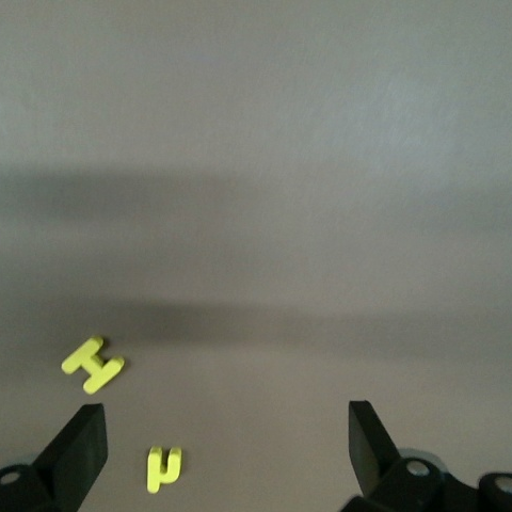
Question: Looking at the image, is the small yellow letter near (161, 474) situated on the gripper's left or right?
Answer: Left

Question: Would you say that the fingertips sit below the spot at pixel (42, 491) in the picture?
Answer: No

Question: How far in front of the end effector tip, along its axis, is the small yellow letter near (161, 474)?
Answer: 123 millimetres

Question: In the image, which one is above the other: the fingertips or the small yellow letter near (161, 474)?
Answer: The fingertips

